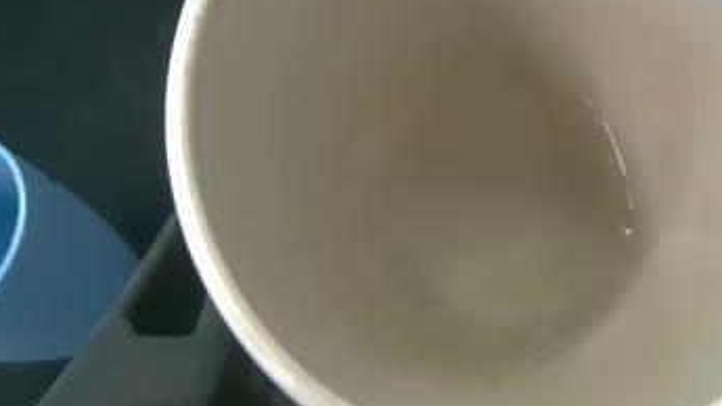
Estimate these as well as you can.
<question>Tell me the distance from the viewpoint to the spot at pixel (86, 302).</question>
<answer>11.5 inches</answer>
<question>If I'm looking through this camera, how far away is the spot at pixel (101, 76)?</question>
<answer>15.2 inches</answer>
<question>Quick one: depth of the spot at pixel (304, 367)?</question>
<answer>2.7 inches</answer>
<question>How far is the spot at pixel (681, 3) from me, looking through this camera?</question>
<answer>3.7 inches</answer>
